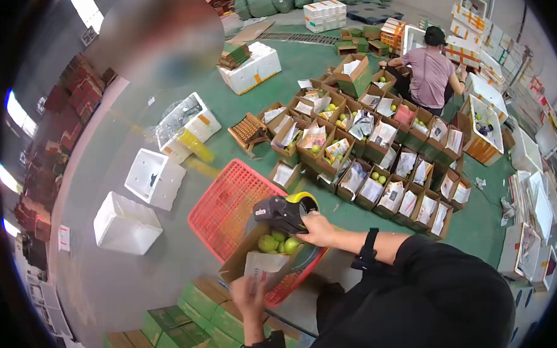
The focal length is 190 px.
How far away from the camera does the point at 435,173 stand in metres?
1.143

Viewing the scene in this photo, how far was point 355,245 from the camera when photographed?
36.9 cm

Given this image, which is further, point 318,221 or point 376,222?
point 376,222

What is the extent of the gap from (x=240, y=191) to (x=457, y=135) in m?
1.420

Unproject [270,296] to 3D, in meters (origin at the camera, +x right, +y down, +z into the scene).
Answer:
(-0.037, 0.464, 0.611)

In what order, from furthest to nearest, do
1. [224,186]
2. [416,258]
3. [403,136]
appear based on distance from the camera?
[403,136] > [224,186] > [416,258]

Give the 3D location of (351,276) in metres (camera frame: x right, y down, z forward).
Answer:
(0.404, 0.588, 0.904)

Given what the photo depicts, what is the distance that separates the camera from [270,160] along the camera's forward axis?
164.8cm

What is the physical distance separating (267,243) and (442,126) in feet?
4.495

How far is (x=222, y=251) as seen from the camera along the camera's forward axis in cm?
72.8

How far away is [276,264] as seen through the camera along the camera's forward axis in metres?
0.517

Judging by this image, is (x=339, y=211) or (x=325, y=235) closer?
(x=325, y=235)

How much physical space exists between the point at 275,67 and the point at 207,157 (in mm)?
1307

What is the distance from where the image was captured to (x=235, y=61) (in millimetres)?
1638

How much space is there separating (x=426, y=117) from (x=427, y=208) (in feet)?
2.045

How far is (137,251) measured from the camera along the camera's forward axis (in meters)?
1.451

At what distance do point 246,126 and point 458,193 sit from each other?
5.805ft

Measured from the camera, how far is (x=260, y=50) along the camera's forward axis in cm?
187.9

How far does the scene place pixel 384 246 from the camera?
1.053ft

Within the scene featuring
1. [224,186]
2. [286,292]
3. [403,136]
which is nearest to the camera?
[286,292]

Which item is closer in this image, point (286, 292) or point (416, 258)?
point (416, 258)

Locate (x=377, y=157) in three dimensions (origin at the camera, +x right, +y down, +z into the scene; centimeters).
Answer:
(63.7, -10.5, 110.2)

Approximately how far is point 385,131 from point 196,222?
3.832 feet
